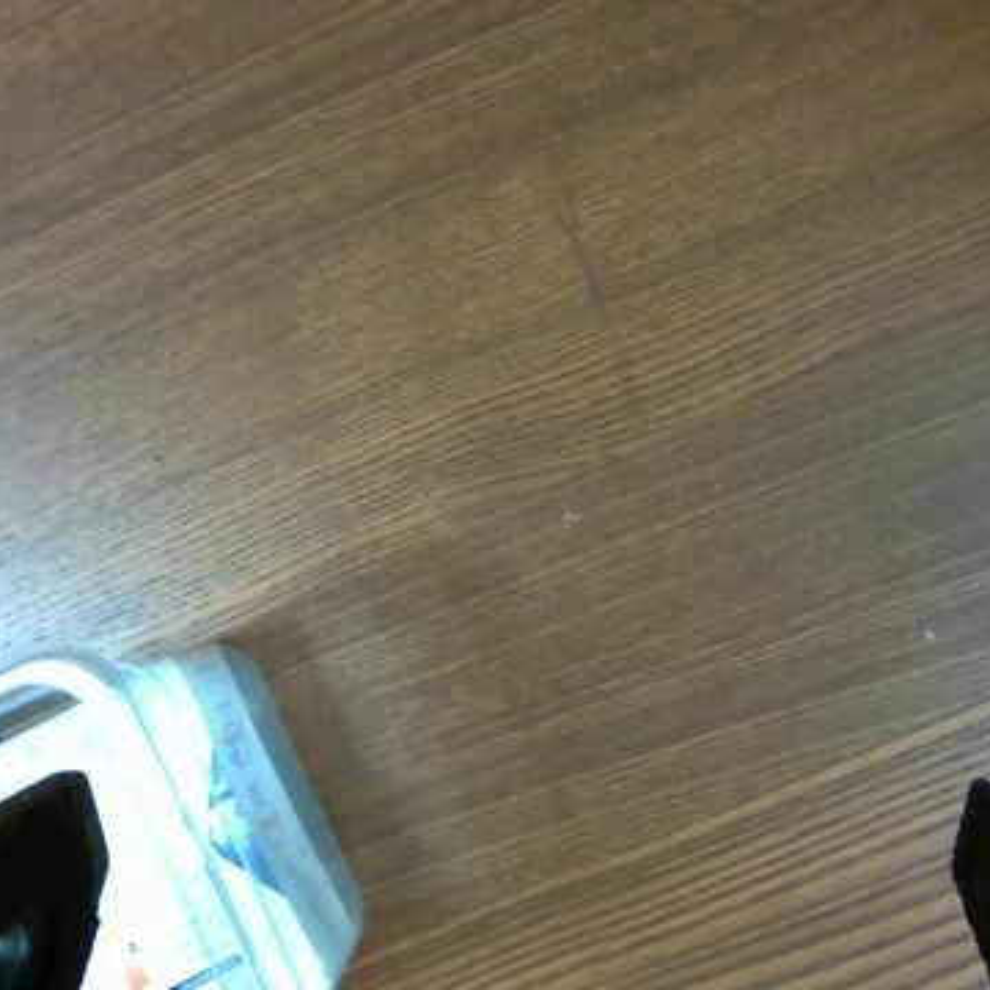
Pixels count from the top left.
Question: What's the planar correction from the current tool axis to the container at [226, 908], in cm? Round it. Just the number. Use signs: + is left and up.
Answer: (9, -14)

